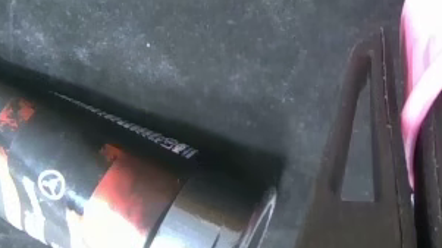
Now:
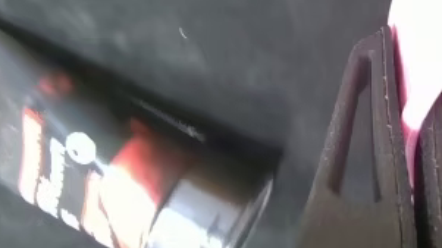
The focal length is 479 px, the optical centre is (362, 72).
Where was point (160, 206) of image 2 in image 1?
[150, 237]
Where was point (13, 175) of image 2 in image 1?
out of view
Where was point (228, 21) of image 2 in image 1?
[200, 26]
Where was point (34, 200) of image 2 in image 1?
[23, 229]
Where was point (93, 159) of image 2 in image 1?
[68, 196]
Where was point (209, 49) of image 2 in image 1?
[184, 57]
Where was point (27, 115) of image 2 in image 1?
out of view
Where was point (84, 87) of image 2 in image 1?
[51, 111]
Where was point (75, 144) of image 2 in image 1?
[47, 182]
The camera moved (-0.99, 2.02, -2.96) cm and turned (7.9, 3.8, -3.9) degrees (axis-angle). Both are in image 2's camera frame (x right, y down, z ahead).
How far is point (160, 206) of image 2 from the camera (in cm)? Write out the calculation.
In image 1: (150, 237)
Lens distortion: small
Without the rotation = (150, 237) rotated by (-7.9, -3.8, 3.9) degrees = (82, 305)
Parallax in y = 305 - 206 = 99 px
Pixels from centre = 305 - 72 = 233 px
Depth = (focal length * move down - pixels from centre * move ahead) / parallax = (479 * 2.02 - 233 * (-2.96)) / 99 = (967.58 - (-689.68)) / 99 = 1657.26 / 99 = 16.7 cm
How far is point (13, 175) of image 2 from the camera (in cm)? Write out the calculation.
In image 1: out of view, so can't triangulate
Depth ~ 18.0 cm
